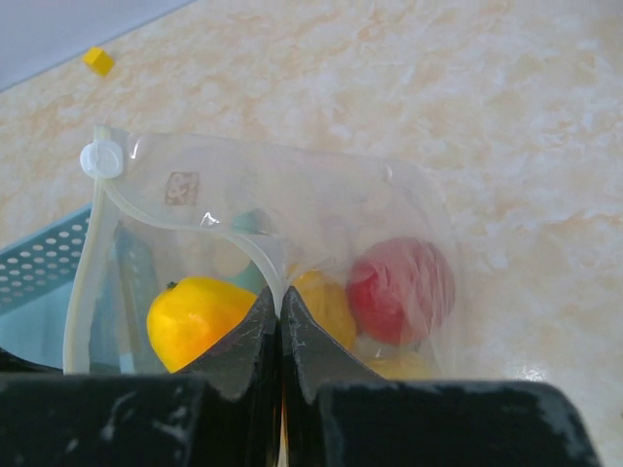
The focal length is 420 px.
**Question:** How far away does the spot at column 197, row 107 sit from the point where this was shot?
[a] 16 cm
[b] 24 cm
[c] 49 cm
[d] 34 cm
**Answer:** c

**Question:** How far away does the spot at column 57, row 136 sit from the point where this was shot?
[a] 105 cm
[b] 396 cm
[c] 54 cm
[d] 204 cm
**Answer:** c

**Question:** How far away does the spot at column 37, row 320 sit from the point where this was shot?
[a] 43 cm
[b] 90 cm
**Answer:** a

